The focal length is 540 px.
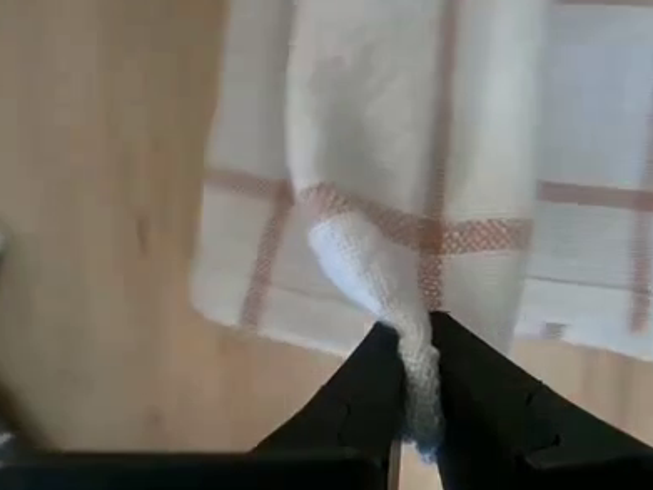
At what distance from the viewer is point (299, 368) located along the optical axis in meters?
0.201

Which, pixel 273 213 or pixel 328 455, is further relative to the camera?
pixel 273 213

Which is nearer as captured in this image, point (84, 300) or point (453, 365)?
point (453, 365)

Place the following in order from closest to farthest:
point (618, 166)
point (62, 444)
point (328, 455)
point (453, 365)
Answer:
point (328, 455) → point (453, 365) → point (618, 166) → point (62, 444)

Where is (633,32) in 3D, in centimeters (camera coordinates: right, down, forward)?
(10.0, -6.9, 16.8)

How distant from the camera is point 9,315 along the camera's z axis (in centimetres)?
20.6

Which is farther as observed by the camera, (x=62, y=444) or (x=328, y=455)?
(x=62, y=444)

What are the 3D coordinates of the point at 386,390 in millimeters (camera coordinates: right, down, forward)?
(8, 19, 71)

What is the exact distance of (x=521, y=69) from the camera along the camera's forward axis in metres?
0.160

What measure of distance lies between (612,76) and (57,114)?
18.7 cm

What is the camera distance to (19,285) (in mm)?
203

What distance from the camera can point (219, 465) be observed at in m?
0.034

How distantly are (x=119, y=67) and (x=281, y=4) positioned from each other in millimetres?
59

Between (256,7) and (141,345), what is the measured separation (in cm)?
12.6

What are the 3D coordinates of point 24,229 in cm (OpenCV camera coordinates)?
(-10.7, -0.5, 19.9)

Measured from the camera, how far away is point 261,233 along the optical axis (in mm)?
192

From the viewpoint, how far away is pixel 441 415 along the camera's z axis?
0.277 feet

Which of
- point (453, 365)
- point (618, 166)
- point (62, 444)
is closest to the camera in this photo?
point (453, 365)

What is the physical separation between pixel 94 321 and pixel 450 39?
157 millimetres

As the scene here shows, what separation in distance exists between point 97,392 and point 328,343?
3.51 inches

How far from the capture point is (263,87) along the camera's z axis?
18.4 centimetres

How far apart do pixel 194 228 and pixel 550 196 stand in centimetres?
12.4

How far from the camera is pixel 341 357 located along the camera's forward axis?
0.653ft
